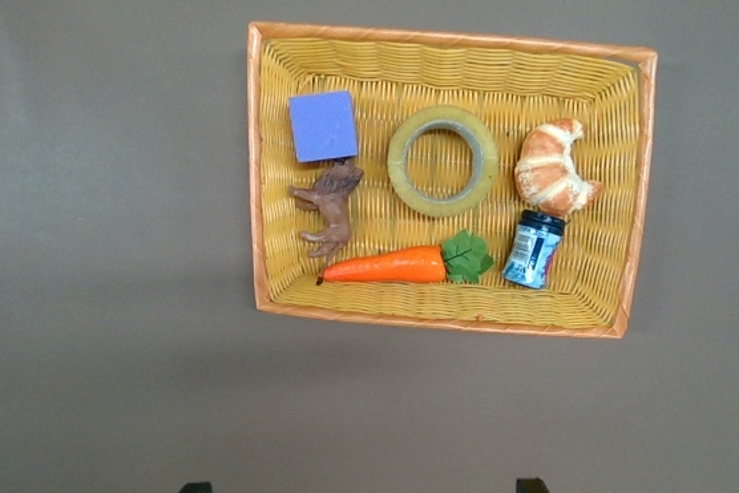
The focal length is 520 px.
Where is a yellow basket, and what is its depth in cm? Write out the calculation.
Pixel: (517, 83)
Edges: (250, 169), (647, 192)
Span in pixels = sqrt((647 - 250)**2 + (192 - 169)**2) = 398 px
Real span ~ 39.4 cm
Distance from the camera = focal length * real span / span in pixels = 520 * 39.4 / 398 = 51.5 cm
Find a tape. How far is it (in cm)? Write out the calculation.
Pixel: (452, 118)
Edges: (443, 105), (443, 215)
Span in pixels = 215 - 105 = 110 px
Real span ~ 11.0 cm
Distance from the camera = focal length * real span / span in pixels = 520 * 11.0 / 110 = 52.0 cm
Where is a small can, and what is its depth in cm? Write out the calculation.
Pixel: (540, 231)
Edges: (522, 285), (545, 214)
Span in pixels = sqrt((545 - 522)**2 + (285 - 214)**2) = 75 px
Real span ~ 7.8 cm
Distance from the camera = focal length * real span / span in pixels = 520 * 7.8 / 75 = 54.1 cm
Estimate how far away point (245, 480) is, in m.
0.638
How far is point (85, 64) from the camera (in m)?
0.553
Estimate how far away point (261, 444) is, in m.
0.629
